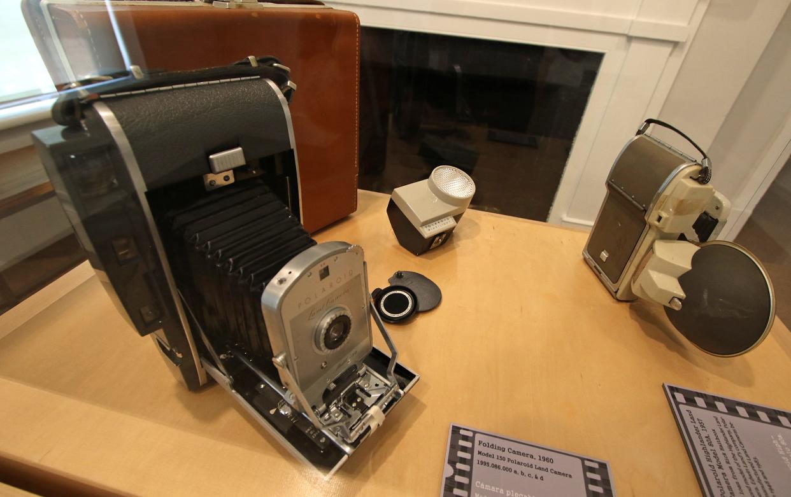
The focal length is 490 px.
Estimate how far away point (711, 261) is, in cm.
42.2
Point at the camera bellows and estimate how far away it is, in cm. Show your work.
Location: (232, 260)
Opposite edges: (228, 343), (237, 184)
Apparent size = √((237 - 228)² + (343 - 184)²) = 159 px
Real size ≈ 11.0 cm
Depth = focal length · real size / apparent size = 490 · 11.0 / 159 = 33.9 cm
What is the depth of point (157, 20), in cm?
36.2
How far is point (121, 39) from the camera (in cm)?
35.3
